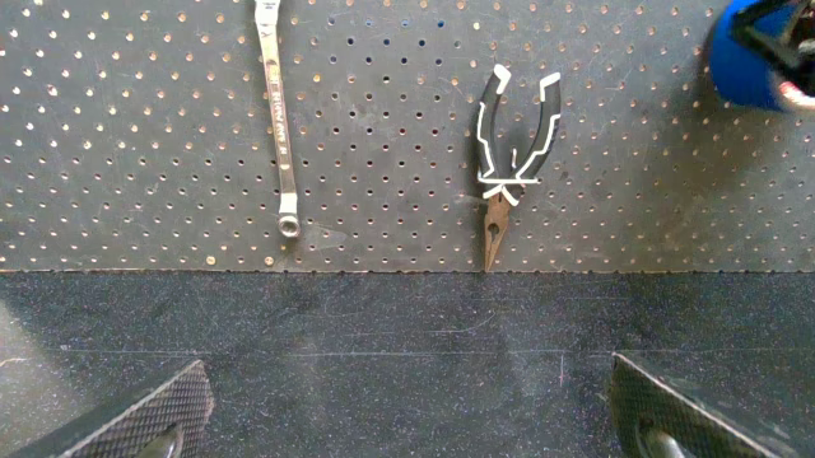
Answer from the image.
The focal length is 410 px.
quick check: the roll at (746, 57) left or right of the tool tip
Right

Forward distance along the approach axis, fingertips to the roll at (746, 57)? Round it.
25 cm

